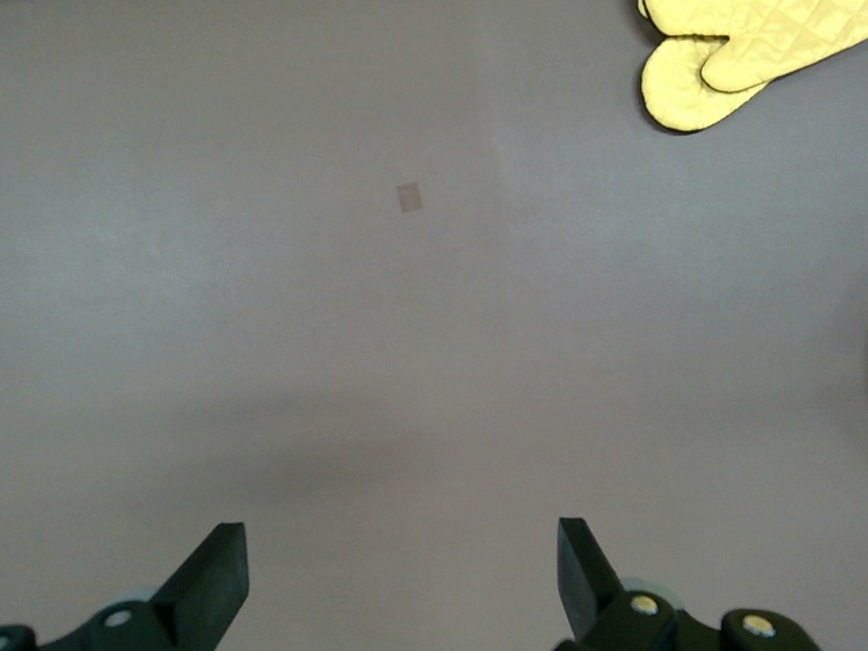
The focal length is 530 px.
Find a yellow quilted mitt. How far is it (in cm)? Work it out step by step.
Pixel: (682, 102)
Endpoints: (661, 45), (722, 117)
Size in pixels = sqrt((722 - 661)**2 + (117 - 45)**2) = 94 px
Real size ~ 9.9 cm
Depth = focal length * real size / size in pixels = 530 * 9.9 / 94 = 55.8 cm
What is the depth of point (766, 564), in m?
0.598
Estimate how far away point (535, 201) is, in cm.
57.4
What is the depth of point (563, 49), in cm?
56.0
